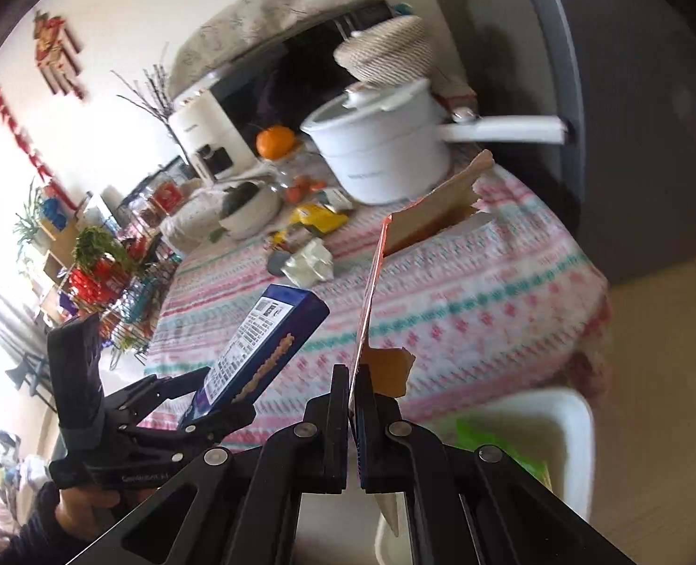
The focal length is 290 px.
Question: Measured from the camera, is the surface at (287, 354) farther than the surface at (316, 209)?
Answer: No.

Question: The surface at (204, 215) is how far from the camera (centimeters)? Just the number.
Answer: 80.0

Question: Of the surface at (243, 316) and the white bin at (579, 419), which is a longer way from the camera?
Answer: surface at (243, 316)

Question: Checking: how far is the box at (261, 339) from my camera right now (centimeters)? Just the number.
Answer: 20.0

Question: More than 120 centimeters between the camera and the surface at (163, 336)?
Answer: No.

Question: Estimate the real-world distance between the surface at (316, 209) and the box at (261, 339). Measure in centimeters. Just the number.
Answer: 35.6

Question: Relative to the surface at (574, 372), how far back does the surface at (260, 157) sit (centimeters)? Just the number.
Answer: 40.9

